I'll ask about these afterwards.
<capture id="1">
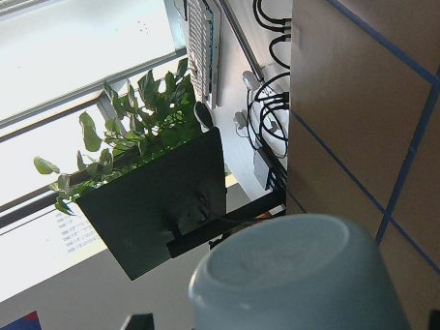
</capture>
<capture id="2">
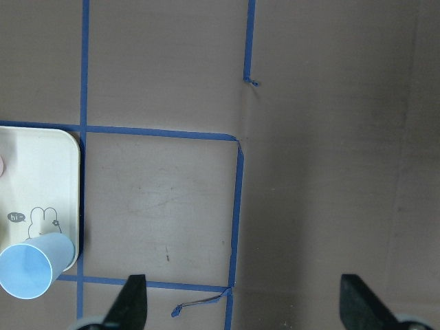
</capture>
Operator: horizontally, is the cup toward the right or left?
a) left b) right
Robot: a)
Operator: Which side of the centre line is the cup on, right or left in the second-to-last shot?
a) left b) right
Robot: b)
